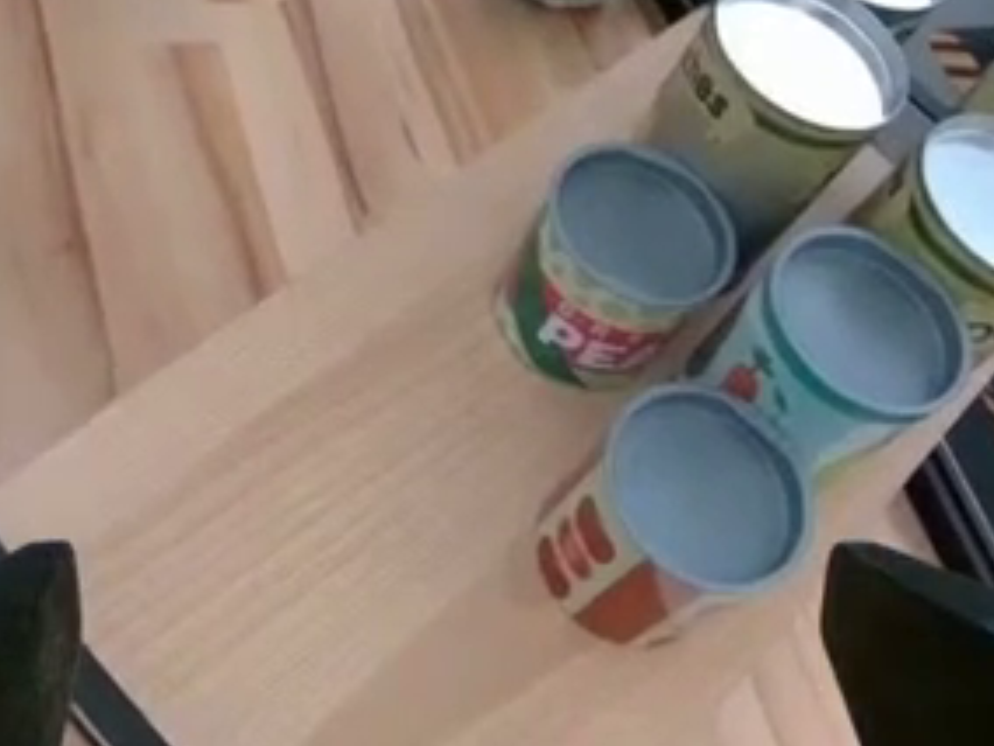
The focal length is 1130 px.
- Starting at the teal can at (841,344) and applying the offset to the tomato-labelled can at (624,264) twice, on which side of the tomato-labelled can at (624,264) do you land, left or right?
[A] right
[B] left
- B
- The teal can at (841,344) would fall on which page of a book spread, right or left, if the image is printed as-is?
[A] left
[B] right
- B
